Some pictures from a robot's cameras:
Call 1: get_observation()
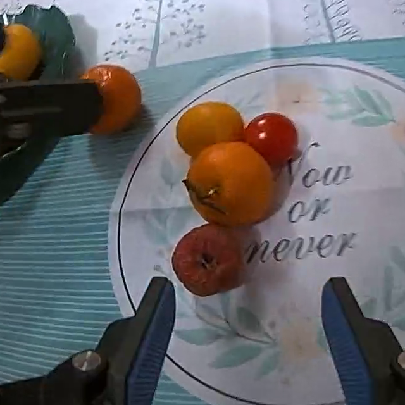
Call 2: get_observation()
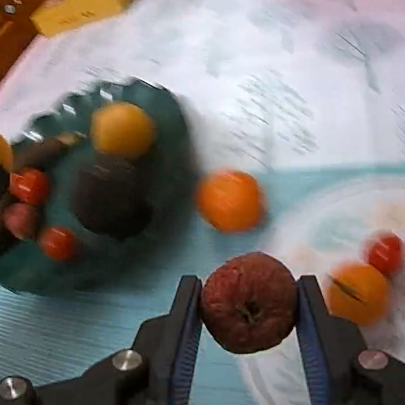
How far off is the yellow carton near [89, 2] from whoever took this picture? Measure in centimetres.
54.2

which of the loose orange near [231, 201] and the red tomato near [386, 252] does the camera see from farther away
loose orange

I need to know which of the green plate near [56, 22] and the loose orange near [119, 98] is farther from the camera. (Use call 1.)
green plate

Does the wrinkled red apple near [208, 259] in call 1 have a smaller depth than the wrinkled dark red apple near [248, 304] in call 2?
no

